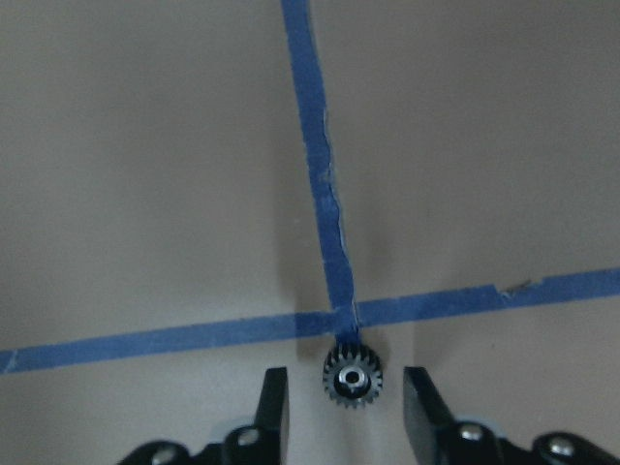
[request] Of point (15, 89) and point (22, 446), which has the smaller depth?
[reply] Point (15, 89).
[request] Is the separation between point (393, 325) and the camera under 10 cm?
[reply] Nope.
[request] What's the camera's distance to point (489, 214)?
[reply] About 15.8 cm.
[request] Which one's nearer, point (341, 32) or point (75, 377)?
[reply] Point (341, 32).
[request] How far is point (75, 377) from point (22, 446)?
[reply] About 4.4 cm.
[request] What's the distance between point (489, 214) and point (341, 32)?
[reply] About 8.1 cm.
